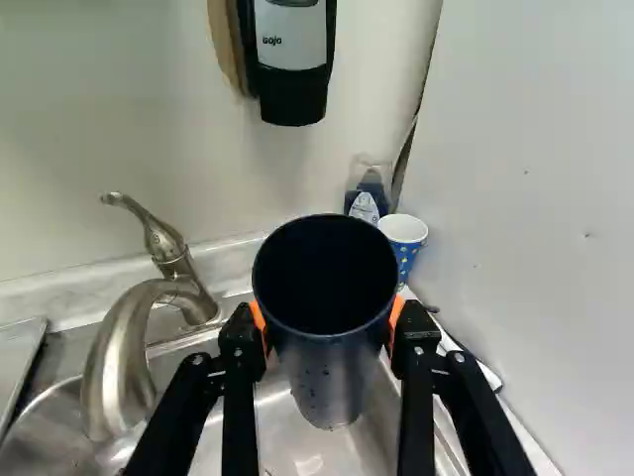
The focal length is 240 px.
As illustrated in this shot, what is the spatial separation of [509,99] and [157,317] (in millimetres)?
622

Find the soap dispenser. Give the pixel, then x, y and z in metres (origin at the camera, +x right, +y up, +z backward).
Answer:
[294,59], at (-0.036, 0.210, -0.263)

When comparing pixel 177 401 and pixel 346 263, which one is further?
pixel 346 263

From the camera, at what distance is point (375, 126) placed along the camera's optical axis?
1.453ft

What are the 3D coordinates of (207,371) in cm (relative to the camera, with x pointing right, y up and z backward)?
(-5.9, -6.1, -11.6)

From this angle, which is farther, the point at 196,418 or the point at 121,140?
the point at 121,140

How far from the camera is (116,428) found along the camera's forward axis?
6.64 inches

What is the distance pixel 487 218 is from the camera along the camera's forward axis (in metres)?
0.315

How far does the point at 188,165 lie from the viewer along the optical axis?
0.377 metres

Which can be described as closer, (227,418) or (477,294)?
(227,418)

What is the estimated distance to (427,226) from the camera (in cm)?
42.7

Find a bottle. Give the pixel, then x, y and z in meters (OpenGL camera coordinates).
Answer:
(369, 193), at (0.078, 0.098, -0.434)

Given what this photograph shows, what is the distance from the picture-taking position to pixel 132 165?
0.349 meters

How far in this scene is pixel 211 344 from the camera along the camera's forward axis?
0.417 meters

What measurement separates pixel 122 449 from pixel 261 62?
0.680m

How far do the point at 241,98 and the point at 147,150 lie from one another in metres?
0.158

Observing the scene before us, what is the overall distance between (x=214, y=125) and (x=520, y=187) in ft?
1.373

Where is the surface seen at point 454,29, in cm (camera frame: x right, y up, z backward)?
(16.8, 28.6, -30.3)

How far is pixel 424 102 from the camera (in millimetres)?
379

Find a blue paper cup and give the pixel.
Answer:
(404, 238)
